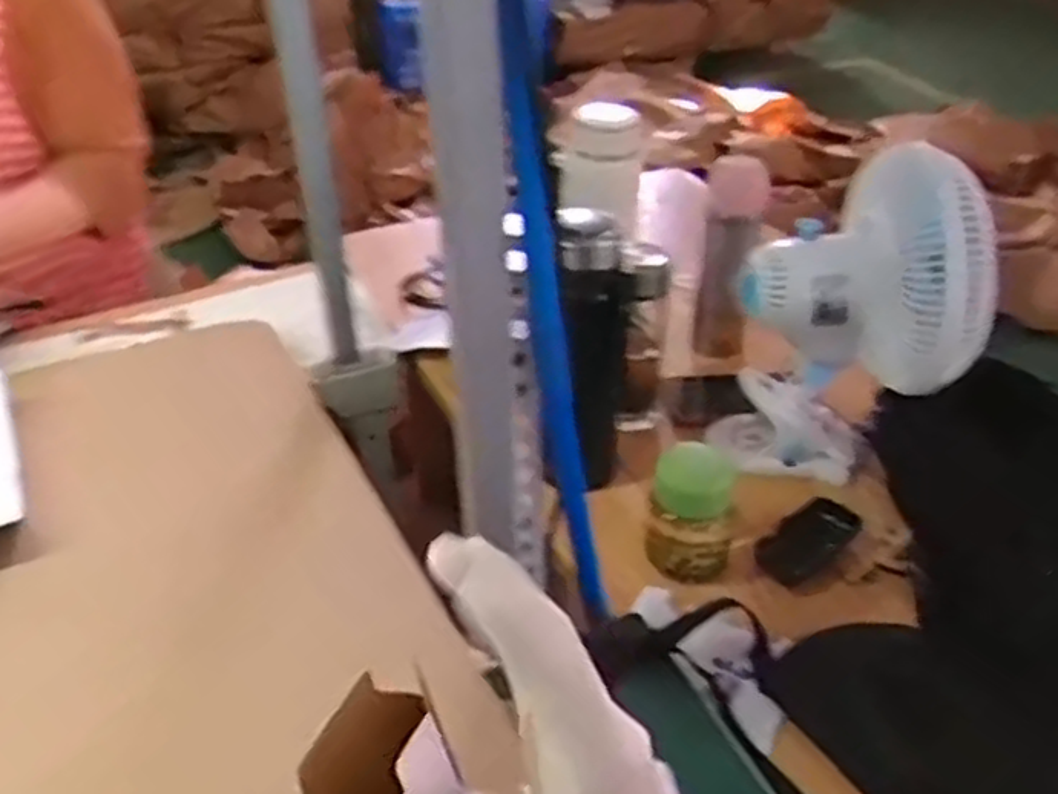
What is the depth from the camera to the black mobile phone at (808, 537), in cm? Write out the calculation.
Edge pixels: (768, 576), (845, 507)
Actual span parallel to the image plane ~ 9.3 cm
Span in pixels = sqrt((845 - 768)**2 + (576 - 507)**2) = 103 px
Focal length ~ 980 px
Depth = focal length * actual span / span in pixels = 980 * 9.3 / 103 = 88.5 cm
